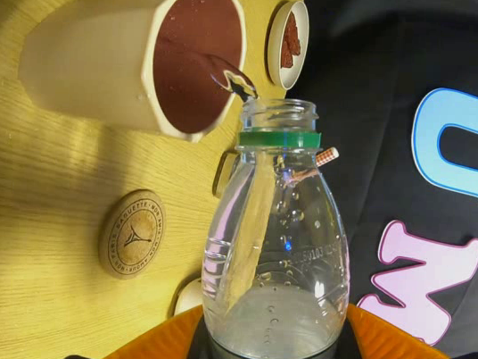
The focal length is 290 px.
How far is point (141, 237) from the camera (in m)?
0.26
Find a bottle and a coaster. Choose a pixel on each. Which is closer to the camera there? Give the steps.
Bottle: pixel (274, 270), depth ~ 9.6 cm
Coaster: pixel (131, 233), depth ~ 24.9 cm
Depths: 9.6 < 24.9
Answer: bottle
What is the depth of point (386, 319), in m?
0.61
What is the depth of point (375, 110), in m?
0.68
